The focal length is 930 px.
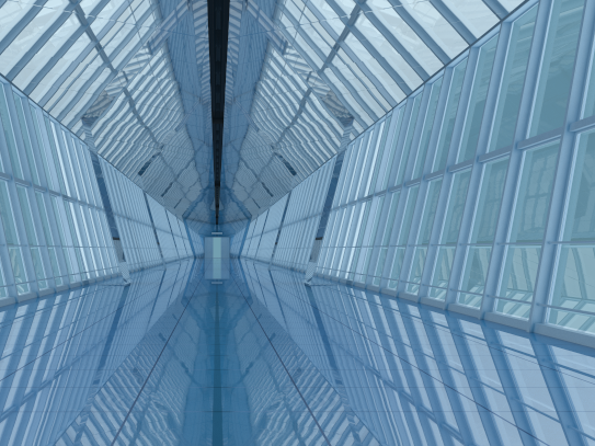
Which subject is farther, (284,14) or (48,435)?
(284,14)

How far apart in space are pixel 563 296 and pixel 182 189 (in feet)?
86.2

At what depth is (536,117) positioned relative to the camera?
3011 cm

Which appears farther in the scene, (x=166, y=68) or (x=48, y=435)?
(x=166, y=68)

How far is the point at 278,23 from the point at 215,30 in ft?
2.95

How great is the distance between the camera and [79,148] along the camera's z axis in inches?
991

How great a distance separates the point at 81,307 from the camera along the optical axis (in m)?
15.4

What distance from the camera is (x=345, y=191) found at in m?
25.7

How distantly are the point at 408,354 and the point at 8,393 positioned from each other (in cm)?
376

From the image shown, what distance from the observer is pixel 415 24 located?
46.5 ft

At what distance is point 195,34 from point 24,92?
1105cm

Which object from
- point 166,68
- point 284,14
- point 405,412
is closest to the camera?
point 405,412

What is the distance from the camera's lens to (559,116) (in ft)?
99.6

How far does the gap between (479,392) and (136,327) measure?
19.3 feet

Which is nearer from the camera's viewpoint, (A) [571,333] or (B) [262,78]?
(A) [571,333]

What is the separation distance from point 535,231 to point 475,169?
13.2 metres

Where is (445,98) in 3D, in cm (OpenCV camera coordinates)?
(304, -253, 1940)

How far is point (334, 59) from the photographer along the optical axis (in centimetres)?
1579

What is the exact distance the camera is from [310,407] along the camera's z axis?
19.4ft

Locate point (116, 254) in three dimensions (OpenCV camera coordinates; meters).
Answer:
(-4.71, 0.79, 25.21)

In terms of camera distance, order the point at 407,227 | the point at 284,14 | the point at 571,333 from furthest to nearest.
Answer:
the point at 407,227 > the point at 284,14 > the point at 571,333

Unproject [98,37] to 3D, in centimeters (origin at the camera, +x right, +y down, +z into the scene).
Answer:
(-297, -267, 1362)

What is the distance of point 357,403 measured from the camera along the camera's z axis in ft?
19.9
